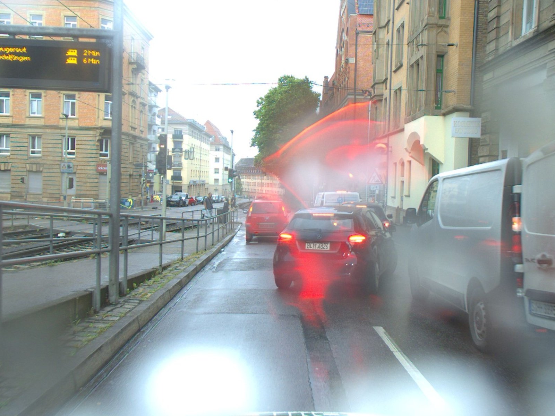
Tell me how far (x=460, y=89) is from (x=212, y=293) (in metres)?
15.8

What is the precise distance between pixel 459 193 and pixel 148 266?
603 cm

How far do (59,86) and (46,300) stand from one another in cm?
267

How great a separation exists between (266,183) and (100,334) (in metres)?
4.41

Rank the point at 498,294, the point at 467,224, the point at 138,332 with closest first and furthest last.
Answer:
the point at 498,294 → the point at 138,332 → the point at 467,224

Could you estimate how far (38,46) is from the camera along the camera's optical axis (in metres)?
6.85

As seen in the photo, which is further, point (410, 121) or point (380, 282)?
point (410, 121)

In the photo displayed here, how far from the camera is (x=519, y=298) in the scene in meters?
5.10

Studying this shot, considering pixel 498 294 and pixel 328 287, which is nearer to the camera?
pixel 498 294

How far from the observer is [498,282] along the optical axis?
5496 mm

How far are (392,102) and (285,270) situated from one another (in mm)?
26036

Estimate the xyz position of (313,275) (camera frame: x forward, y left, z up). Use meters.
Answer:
(9.01, -0.58, -1.03)

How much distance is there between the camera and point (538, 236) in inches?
192

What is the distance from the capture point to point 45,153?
2124 inches

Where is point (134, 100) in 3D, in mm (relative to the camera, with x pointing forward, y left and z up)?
(61255, 15698, 11244)

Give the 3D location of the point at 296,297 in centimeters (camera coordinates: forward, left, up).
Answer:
(886, -30, -135)

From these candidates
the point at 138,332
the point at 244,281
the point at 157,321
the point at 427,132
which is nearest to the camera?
the point at 138,332

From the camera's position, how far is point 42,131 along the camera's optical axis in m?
53.8

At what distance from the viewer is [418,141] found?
987 inches

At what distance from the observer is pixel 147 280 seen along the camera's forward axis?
29.6 ft

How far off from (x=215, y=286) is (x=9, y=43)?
479 cm

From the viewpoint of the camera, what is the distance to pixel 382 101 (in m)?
37.1
